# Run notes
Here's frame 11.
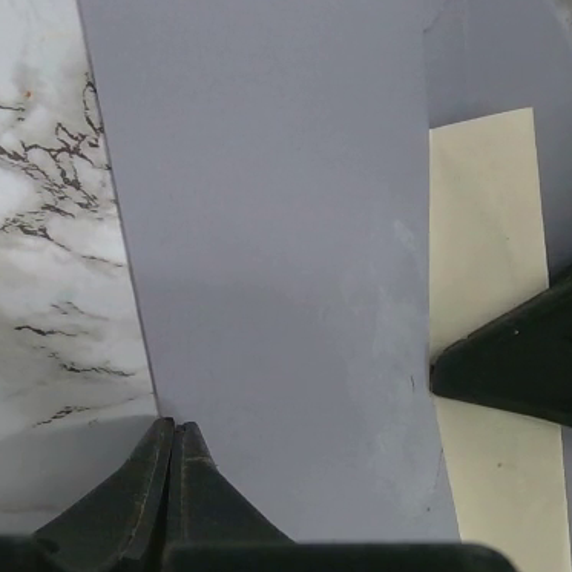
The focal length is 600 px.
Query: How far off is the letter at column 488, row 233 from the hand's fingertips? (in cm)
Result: 11 cm
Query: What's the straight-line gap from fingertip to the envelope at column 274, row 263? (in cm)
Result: 5 cm
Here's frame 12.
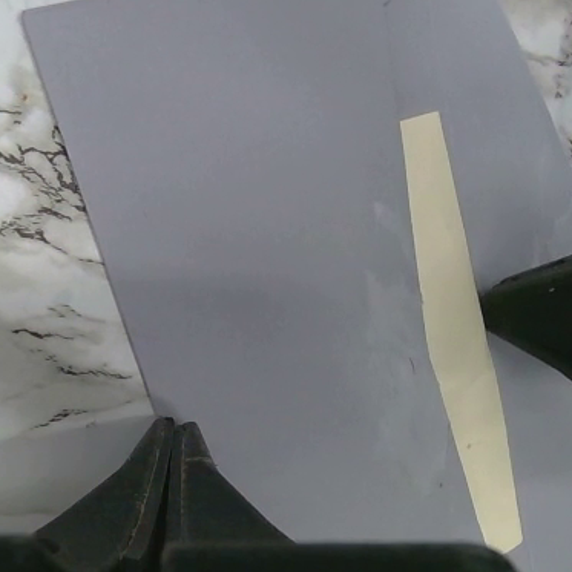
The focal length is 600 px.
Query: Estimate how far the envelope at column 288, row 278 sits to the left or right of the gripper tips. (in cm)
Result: Right: 3 cm
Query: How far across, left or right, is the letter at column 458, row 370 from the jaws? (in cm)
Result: Right: 9 cm
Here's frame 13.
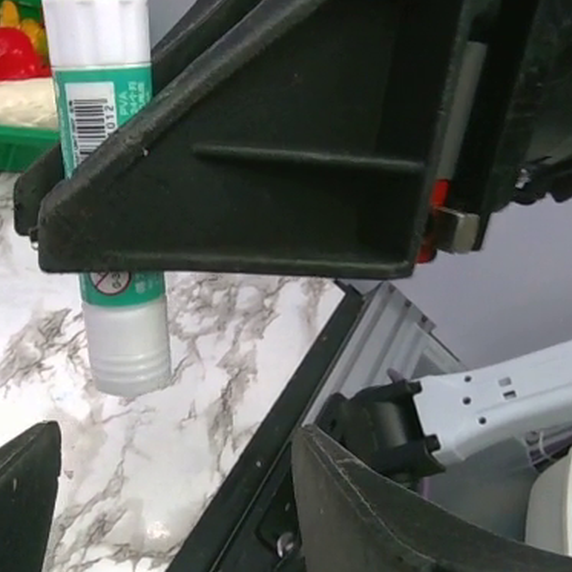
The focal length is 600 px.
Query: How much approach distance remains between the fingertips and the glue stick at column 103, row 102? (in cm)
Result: 3 cm
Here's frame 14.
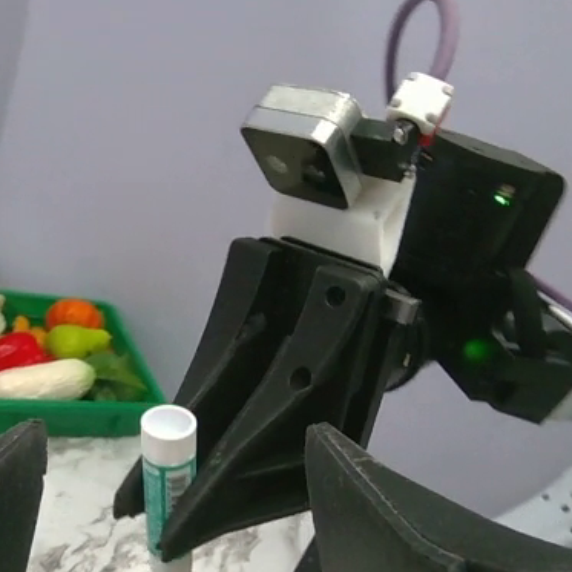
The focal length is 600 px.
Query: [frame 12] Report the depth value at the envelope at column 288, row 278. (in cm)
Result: 16 cm
